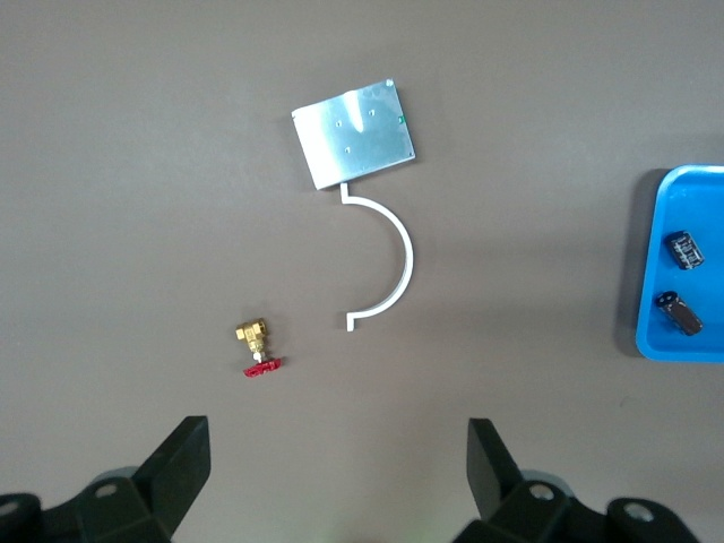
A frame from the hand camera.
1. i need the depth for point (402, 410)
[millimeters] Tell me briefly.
Point (402, 410) is at a depth of 644 millimetres.
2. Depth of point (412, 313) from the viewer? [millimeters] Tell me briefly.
The range from the camera to point (412, 313) is 618 millimetres.
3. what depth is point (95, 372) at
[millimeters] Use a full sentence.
From the viewpoint of this photo, point (95, 372) is 632 millimetres away.
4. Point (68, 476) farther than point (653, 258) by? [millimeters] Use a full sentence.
The distance from the camera to point (68, 476) exceeds that to point (653, 258) by 88 millimetres.
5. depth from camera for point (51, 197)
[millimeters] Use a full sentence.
As far as I can tell, point (51, 197) is 587 millimetres from the camera.
